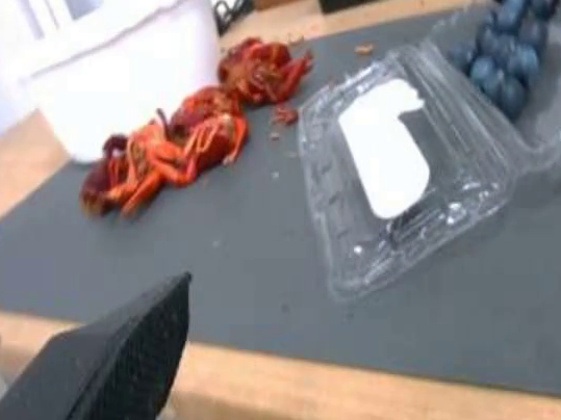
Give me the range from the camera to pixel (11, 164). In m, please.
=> 0.730
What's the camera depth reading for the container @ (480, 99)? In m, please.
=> 0.298
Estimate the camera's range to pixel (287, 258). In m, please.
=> 0.304
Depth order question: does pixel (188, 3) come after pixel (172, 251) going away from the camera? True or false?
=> True.
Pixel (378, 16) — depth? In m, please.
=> 0.615
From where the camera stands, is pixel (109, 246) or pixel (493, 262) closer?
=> pixel (493, 262)
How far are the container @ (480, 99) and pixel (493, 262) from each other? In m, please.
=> 0.098
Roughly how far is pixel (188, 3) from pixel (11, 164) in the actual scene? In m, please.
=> 0.335
